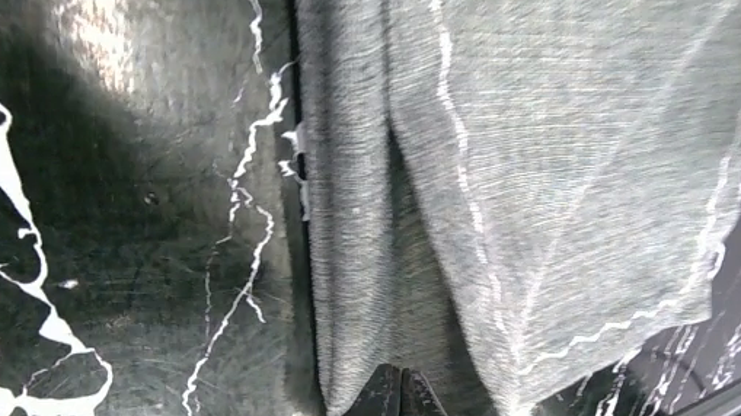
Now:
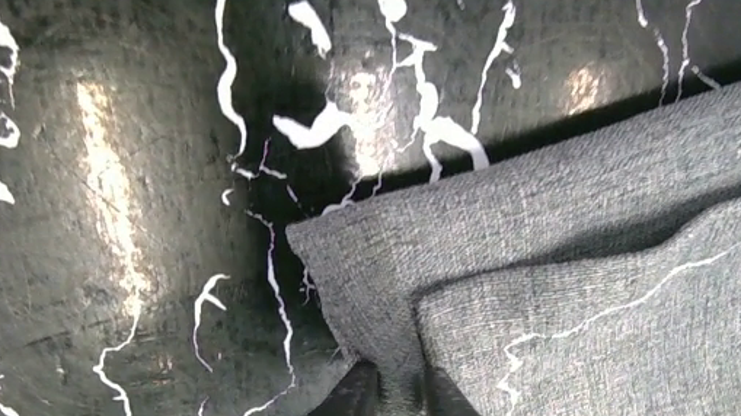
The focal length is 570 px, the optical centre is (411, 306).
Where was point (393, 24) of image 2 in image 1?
out of view
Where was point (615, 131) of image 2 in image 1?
out of view
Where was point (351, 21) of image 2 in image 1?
out of view
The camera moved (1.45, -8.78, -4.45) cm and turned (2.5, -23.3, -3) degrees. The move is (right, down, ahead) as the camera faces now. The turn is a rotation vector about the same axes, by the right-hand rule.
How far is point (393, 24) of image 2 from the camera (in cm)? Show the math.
Same point in image 1: out of view, so can't triangulate
Estimated depth ~ 12.1 cm
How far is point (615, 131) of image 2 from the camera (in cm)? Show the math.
Same point in image 1: out of view, so can't triangulate
Estimated depth ~ 13.6 cm
